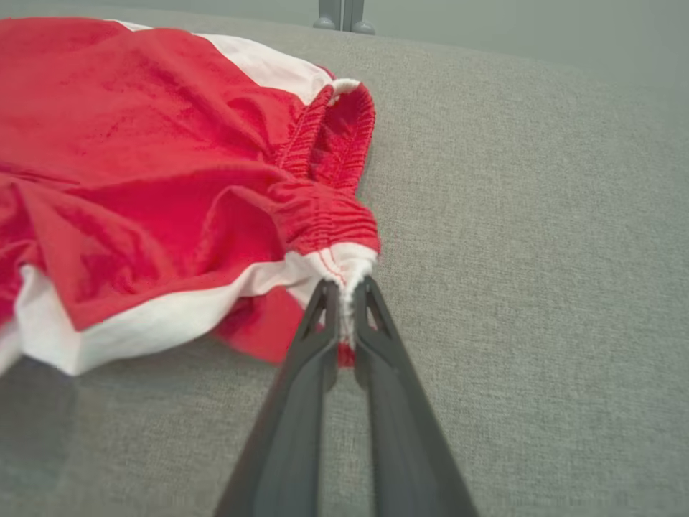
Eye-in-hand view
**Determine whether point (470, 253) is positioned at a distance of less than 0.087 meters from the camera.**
no

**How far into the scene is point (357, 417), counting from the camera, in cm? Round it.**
16 centimeters

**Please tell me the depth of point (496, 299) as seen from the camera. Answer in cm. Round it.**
19 centimeters

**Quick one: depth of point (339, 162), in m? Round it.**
0.21 meters

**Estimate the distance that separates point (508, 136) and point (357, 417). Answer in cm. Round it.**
22 centimeters

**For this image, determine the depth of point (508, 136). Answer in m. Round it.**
0.25 meters

